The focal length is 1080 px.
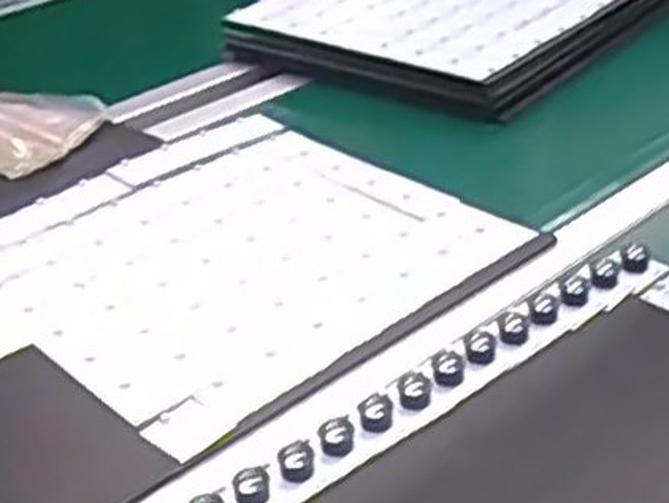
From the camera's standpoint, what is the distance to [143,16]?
5.377 feet

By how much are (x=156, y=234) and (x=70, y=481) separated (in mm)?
292

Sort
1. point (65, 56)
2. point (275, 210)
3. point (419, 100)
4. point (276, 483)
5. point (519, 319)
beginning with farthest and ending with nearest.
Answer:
point (65, 56), point (419, 100), point (275, 210), point (519, 319), point (276, 483)

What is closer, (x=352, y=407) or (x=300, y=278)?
(x=352, y=407)

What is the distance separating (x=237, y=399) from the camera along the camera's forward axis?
717mm

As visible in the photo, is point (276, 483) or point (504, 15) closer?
point (276, 483)

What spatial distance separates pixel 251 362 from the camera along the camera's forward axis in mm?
750

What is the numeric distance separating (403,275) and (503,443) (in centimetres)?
19.4

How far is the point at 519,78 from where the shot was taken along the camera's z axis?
1.120 m

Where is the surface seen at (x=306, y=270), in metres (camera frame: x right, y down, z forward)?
(-0.022, 0.015, 0.848)

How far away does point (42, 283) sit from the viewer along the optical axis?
32.88 inches

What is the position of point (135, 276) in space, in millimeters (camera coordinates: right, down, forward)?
(-157, 20, 846)

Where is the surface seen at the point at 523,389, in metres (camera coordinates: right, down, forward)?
(0.125, 0.091, 0.714)

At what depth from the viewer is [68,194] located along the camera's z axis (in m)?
0.954

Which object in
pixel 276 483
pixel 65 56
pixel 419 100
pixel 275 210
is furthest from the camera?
pixel 65 56

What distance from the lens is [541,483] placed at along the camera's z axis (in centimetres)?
66.0

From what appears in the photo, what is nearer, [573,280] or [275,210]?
[573,280]

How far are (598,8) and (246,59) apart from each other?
397 mm

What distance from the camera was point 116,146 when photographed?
3.413ft

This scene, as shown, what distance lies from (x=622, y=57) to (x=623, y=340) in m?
0.648

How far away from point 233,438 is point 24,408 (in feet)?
0.481

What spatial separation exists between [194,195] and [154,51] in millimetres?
769

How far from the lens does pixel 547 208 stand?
1155 millimetres
